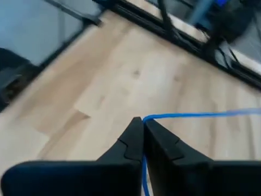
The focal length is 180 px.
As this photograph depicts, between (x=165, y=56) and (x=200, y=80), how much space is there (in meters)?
0.12

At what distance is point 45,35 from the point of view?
1.416 feet

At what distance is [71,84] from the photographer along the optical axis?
37.6 cm

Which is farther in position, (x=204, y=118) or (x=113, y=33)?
(x=113, y=33)

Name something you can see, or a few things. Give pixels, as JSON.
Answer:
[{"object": "blue cord", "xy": [213, 115]}]

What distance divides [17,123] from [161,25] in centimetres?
51.5

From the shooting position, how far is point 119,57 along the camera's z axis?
18.24 inches

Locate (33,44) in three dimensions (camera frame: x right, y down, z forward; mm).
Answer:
(-228, -125, 405)

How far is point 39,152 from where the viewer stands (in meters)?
0.29

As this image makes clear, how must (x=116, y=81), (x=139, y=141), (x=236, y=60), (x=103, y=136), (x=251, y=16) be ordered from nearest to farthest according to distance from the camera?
(x=139, y=141)
(x=103, y=136)
(x=116, y=81)
(x=251, y=16)
(x=236, y=60)

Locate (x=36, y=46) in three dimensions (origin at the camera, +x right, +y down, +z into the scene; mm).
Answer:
(-222, -122, 404)

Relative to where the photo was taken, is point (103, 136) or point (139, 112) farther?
point (139, 112)

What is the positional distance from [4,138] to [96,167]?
0.32 m

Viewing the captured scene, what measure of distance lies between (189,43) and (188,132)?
0.32 meters

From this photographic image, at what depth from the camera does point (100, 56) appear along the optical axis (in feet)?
1.46

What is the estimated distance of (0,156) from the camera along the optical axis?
0.27 metres

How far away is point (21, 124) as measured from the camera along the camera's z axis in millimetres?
301

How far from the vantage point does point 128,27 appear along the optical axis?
0.55 meters
